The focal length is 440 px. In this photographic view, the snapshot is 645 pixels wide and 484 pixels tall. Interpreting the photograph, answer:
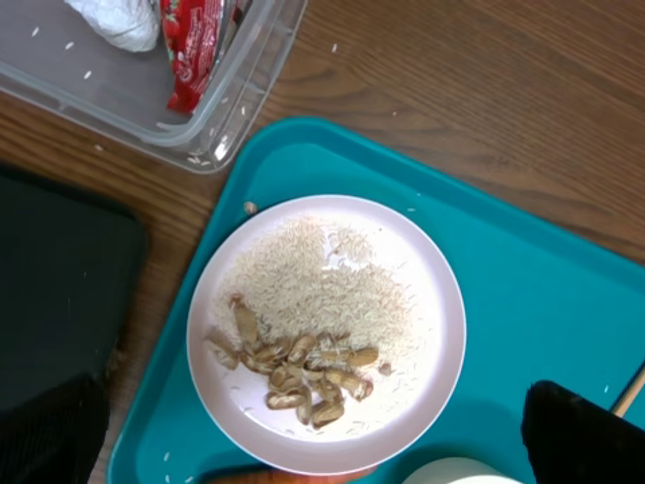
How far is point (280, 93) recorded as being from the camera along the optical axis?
0.305m

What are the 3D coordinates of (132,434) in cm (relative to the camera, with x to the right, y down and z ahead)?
(-12.6, 12.8, 28.5)

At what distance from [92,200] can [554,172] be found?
13.09 inches

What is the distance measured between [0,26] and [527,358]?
430mm

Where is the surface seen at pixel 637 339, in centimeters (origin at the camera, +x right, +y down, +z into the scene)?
(24.4, 7.6, 33.8)

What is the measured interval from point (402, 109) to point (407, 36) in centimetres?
5.3

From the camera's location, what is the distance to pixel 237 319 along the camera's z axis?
292 mm

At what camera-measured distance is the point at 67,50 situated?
281mm

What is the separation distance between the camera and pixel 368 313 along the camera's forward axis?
29.8 centimetres

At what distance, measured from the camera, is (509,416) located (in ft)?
1.067

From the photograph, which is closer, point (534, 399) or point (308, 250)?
point (534, 399)

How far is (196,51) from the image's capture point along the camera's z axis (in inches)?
10.43

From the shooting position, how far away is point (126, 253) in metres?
0.288

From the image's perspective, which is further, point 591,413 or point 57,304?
point 57,304

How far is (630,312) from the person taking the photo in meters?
0.337

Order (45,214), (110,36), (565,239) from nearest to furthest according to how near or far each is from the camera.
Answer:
(110,36), (45,214), (565,239)

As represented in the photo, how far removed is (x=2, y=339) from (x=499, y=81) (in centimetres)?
38.9

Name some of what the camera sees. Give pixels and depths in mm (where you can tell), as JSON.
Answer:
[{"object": "white tissue", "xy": [117, 20], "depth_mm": 249}, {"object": "red wrapper", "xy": [192, 47], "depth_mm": 263}, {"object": "clear tub", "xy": [223, 128]}, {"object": "round white plate", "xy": [446, 363], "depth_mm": 304}]
